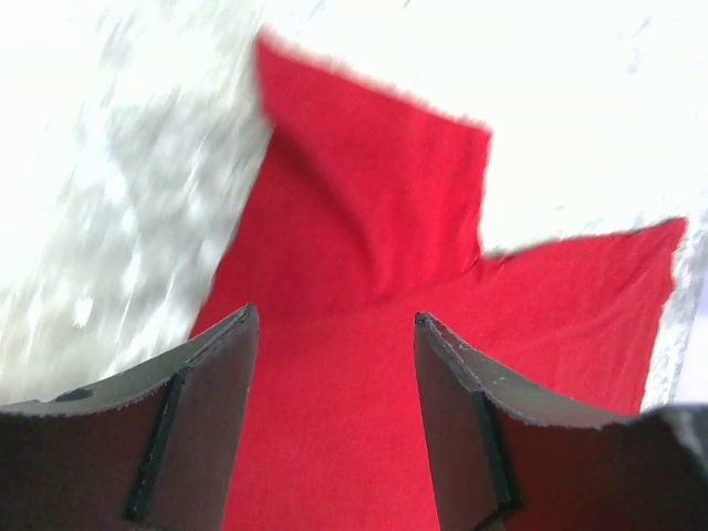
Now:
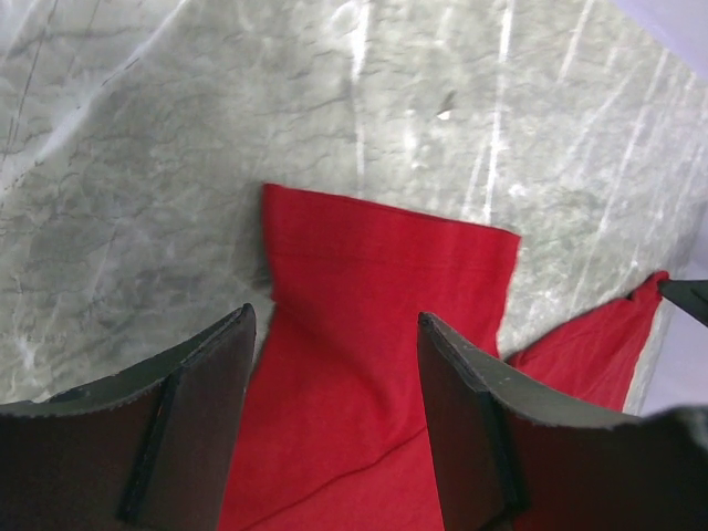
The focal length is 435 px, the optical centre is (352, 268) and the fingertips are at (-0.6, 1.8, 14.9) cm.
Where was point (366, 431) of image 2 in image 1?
[351, 276]
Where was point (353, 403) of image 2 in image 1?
[339, 244]
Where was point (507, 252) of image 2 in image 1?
[478, 146]
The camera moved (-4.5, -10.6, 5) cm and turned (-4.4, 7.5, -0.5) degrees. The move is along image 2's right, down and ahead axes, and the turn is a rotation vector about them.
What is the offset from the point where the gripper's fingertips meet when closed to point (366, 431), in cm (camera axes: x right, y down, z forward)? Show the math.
In image 1: (351, 276)
Lens distortion: small
Without the rotation = (351, 276) rotated by (4.4, -7.5, 0.5) degrees = (294, 242)
Shift in y = 242 − 431 = -189 px
Pixels from centre = 242 − 268 = -26 px
Depth = (focal length × move down − pixels from centre × move ahead) / shift = (435 × (-10.6) − (-26) × 5) / (-189) = (-4611 − (-130)) / (-189) = -4481 / (-189) = 23.7 cm
Right of the camera = (x − centre x) × depth / focal length = (366 − 352) × 23.7 / 435 = 0.8 cm
Down from the camera = (y − centre y) × depth / focal length = (431 − 268) × 23.7 / 435 = 8.9 cm
Offset = (right, down, depth) − fingertips = (0.8, 8.9, 23.7) − (-0.6, 1.8, 14.9) = (1.4, 7.1, 8.8) cm
If I closed now, would that point be between the fingertips? no
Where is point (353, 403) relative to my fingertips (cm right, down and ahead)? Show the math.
In image 1: (339, 244)
Lens distortion: small
Without the rotation = (339, 244) rotated by (4.4, -7.5, 0.5) degrees = (281, 209)
Shift in y = 209 − 403 = -194 px
Pixels from centre = 209 − 268 = -59 px
Depth = (focal length × move down − pixels from centre × move ahead) / shift = (435 × (-10.6) − (-59) × 5) / (-194) = (-4611 − (-295)) / (-194) = -4316 / (-194) = 22.2 cm
Right of the camera = (x − centre x) × depth / focal length = (353 − 352) × 22.2 / 435 = 0.1 cm
Down from the camera = (y − centre y) × depth / focal length = (403 − 268) × 22.2 / 435 = 6.9 cm
Offset = (right, down, depth) − fingertips = (0.1, 6.9, 22.2) − (-0.6, 1.8, 14.9) = (0.7, 5.1, 7.3) cm
If I closed now, would that point be between the fingertips? no
